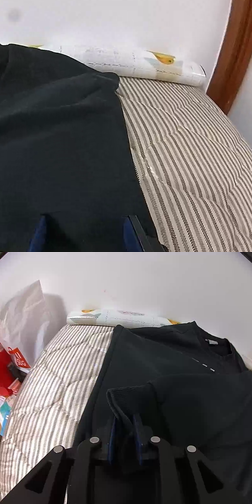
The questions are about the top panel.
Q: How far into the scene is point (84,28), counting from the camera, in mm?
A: 344 mm
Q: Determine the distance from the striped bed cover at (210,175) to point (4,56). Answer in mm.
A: 339 mm
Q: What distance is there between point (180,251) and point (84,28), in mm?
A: 377 mm
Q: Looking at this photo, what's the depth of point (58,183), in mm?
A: 140 mm
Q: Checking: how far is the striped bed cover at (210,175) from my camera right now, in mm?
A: 213 mm
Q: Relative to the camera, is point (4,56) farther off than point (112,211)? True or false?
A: True
